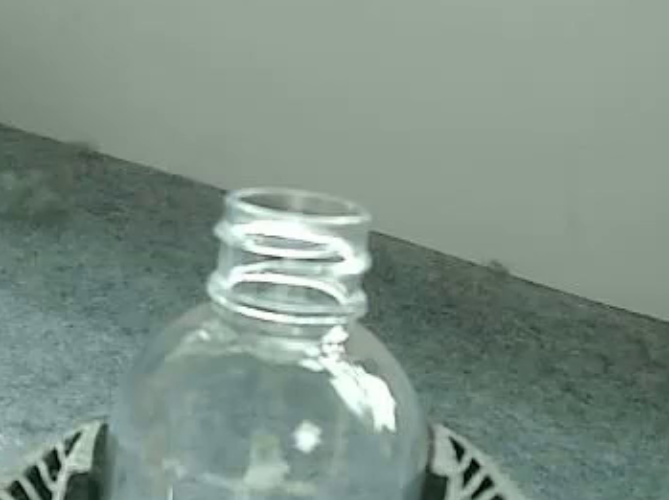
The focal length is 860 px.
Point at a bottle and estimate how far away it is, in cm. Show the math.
Pixel: (269, 443)
Opposite edges: (107, 458), (419, 483)
Size in the image = sqrt((419 - 107)^2 + (483 - 458)^2) = 313 px
True size ≈ 4.0 cm
Distance = focal length * true size / size in the image = 860 * 4.0 / 313 = 11.0 cm
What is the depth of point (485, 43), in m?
0.41
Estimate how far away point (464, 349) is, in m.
0.39
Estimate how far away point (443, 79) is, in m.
0.43
